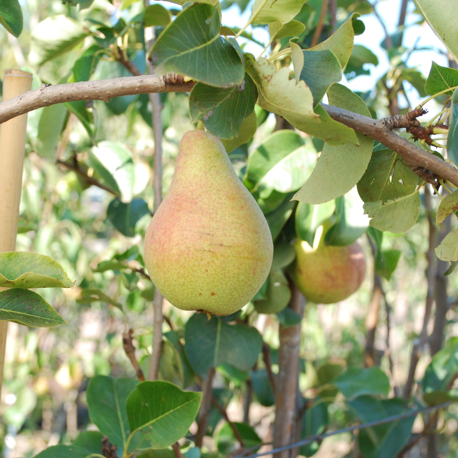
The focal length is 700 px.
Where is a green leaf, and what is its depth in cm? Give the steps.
Pixel: (338, 157)
Endpoints: (322, 203), (357, 96)
Size in the image = √((357 - 322)² + (203 - 96)²) = 113 px
Physical size ≈ 6.3 cm
Depth = focal length · physical size / size in the image = 700 · 6.3 / 113 = 39.0 cm
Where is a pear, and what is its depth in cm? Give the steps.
Pixel: (207, 233)
Endpoints: (200, 130), (213, 314)
Size in the image = √((213 - 200)² + (314 - 130)²) = 184 px
Physical size ≈ 10.3 cm
Depth = focal length · physical size / size in the image = 700 · 10.3 / 184 = 39.2 cm
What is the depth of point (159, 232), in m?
0.391
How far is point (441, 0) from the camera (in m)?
0.387
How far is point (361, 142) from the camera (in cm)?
39.1
